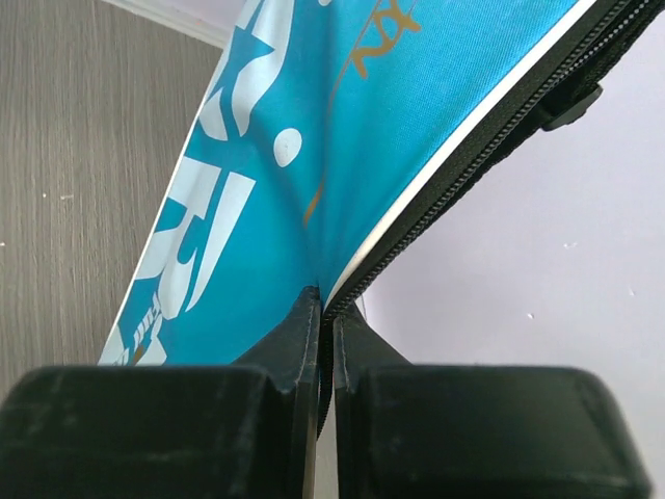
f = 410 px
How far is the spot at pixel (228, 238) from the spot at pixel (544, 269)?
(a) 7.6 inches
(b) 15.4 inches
b

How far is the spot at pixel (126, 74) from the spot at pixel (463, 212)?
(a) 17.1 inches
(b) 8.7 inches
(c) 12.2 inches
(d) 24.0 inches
a

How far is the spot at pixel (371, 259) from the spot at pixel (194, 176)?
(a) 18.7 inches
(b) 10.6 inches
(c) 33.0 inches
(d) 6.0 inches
d

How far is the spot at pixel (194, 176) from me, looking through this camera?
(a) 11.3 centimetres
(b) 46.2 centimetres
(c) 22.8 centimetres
c

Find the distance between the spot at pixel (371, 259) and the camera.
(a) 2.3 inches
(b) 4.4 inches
b

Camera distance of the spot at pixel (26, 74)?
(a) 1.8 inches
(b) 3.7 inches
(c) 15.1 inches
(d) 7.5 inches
c

